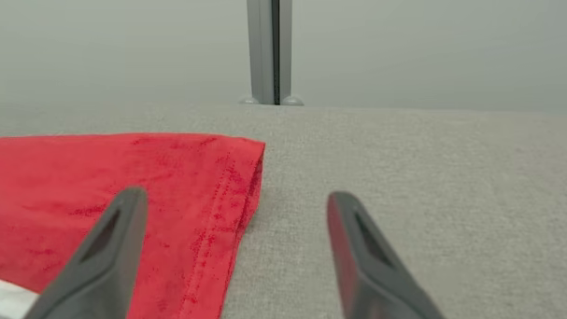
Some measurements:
Q1. The shorts at pixel (20, 191) — depth (centimeters)?
A1. Roughly 21.5 centimeters.

Q2. How much is the distance from the shorts at pixel (20, 191) to the spot at pixel (234, 250) (centimeters)?
A2. Roughly 11.3 centimeters.

Q3. How far away does the spot at pixel (448, 68) sit from the point where this was shot (centimeters)?
A3. Roughly 69.8 centimeters.

Q4. Which is nearer to us in this shot, the spot at pixel (271, 214) or the spot at pixel (434, 96)?
A4. The spot at pixel (271, 214).

Q5. Next: depth of the spot at pixel (287, 187) minus depth of the spot at pixel (234, 250). I need it in centimeters.
A5. Roughly 6.1 centimeters.

